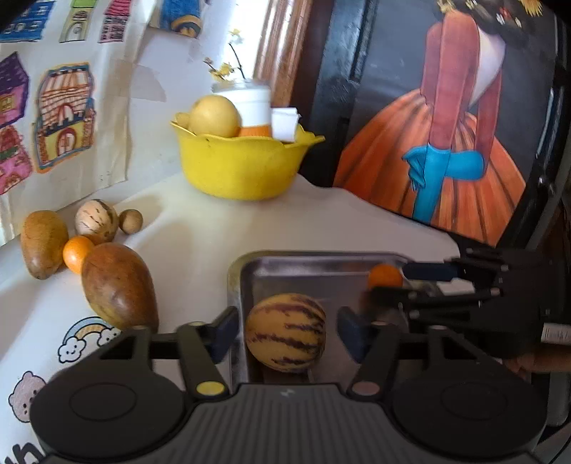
estimated 3D distance, the striped yellow melon at (x=286, y=332) to the brown mango at (x=118, y=286): 10.6 cm
the striped yellow melon at (x=286, y=332) width across: 4.9 cm
nearest pick (the metal tray at (x=314, y=268), the yellow bowl at (x=243, y=164)): the metal tray
larger camera distance the orange at (x=385, y=277) or the painting at (x=457, y=136): the painting
